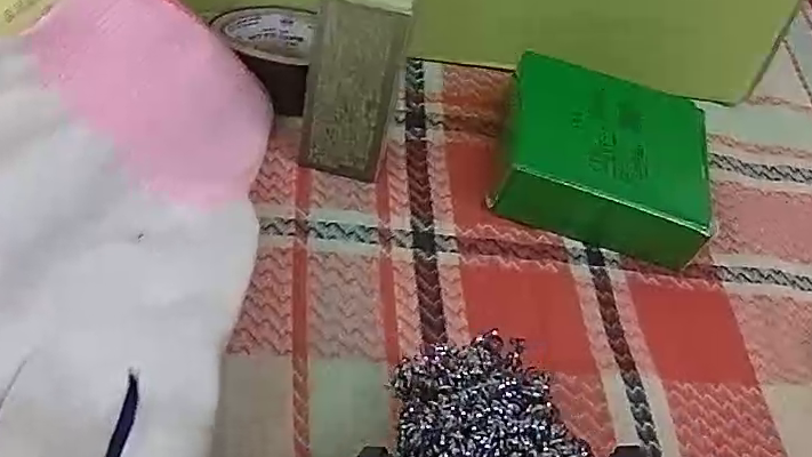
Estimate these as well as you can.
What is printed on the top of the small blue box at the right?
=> The box is green, not blue; its dark printing is illegible.
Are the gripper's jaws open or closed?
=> The gripper's jaws are open, with their dark tips set apart at the bottom edge.
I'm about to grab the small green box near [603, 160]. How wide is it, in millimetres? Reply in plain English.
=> The small green box near [603, 160] is roughly 63 millimeters across.
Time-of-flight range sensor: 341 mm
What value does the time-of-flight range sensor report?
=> The time-of-flight range sensor reports 341 mm.
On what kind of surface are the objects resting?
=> The objects are resting on a plaid cloth in red, white and black.
